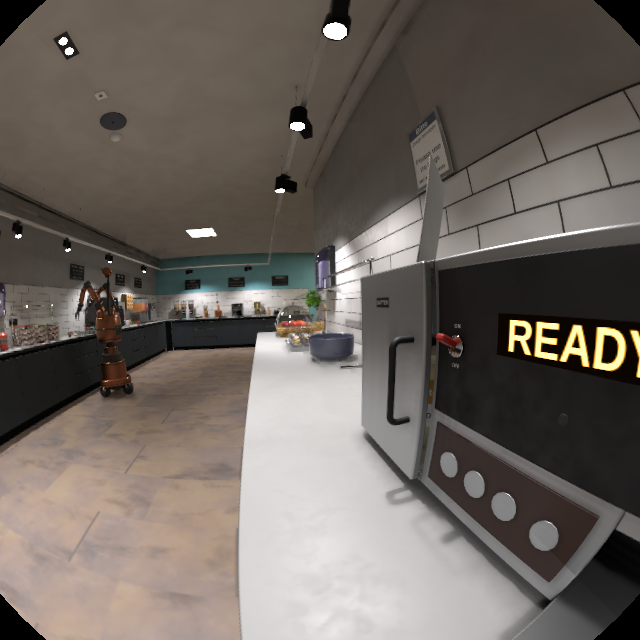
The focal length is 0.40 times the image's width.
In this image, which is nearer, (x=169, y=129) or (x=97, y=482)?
(x=97, y=482)

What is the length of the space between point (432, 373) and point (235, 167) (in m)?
2.88

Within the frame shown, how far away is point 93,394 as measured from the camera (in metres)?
2.52

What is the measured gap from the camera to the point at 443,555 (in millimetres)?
180

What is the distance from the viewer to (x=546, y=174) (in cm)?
37.3

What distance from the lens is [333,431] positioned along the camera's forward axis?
0.54 m

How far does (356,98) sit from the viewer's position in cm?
132.9

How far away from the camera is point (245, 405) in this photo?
2.74 meters

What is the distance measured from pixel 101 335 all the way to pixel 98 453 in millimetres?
1796

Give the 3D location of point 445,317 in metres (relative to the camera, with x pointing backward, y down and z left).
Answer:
(-0.279, -0.003, -0.151)

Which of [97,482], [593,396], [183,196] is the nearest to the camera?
[593,396]

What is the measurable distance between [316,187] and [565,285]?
3.12 meters

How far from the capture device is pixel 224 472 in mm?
1471

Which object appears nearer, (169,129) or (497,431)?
(497,431)

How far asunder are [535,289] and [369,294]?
12.64 inches

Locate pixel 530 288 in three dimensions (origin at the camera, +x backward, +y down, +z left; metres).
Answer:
(-0.161, -0.026, -0.177)

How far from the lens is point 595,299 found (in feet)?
0.33

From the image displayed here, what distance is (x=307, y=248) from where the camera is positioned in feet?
22.79

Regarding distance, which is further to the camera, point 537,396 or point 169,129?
point 169,129

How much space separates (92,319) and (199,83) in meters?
4.14

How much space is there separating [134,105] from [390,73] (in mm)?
1785

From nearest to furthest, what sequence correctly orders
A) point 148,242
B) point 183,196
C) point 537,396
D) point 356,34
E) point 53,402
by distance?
1. point 537,396
2. point 356,34
3. point 53,402
4. point 183,196
5. point 148,242

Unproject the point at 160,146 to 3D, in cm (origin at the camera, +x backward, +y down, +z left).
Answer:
(-165.1, -162.5, 149.4)
